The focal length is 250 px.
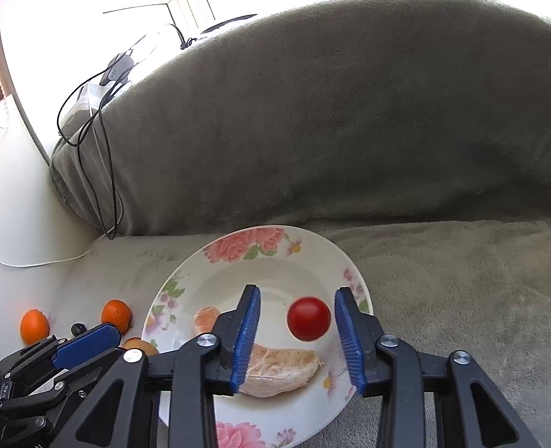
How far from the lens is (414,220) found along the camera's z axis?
211 mm

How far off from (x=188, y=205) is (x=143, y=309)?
0.138 meters

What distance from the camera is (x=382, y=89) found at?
0.150 metres

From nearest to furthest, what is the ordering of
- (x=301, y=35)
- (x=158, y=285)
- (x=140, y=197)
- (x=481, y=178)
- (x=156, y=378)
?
(x=156, y=378) → (x=301, y=35) → (x=481, y=178) → (x=158, y=285) → (x=140, y=197)

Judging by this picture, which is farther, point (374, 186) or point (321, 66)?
point (374, 186)

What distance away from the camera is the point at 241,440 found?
10.2 cm

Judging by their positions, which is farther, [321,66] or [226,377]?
[321,66]

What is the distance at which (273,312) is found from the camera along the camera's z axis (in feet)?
0.609

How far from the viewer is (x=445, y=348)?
118mm

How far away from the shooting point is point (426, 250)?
17.5 cm

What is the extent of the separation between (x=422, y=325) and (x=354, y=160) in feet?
0.465

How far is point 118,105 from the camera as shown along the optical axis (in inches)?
8.44

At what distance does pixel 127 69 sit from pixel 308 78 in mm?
270

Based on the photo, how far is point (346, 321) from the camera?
0.088 meters

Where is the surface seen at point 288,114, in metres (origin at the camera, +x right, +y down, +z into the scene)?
(0.010, -0.088, 0.187)

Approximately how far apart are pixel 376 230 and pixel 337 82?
0.423 ft

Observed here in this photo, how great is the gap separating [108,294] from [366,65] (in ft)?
1.268

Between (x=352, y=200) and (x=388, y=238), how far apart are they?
5.1 centimetres

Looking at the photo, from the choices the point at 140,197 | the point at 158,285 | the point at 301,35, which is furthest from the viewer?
the point at 140,197

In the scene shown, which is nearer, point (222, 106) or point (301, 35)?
point (301, 35)

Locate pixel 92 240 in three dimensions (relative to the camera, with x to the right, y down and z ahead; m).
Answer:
(-0.402, 0.033, 0.437)

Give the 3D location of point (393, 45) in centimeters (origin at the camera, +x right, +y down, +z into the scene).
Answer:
(7.7, -12.3, 12.4)

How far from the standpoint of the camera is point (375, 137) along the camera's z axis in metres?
0.180
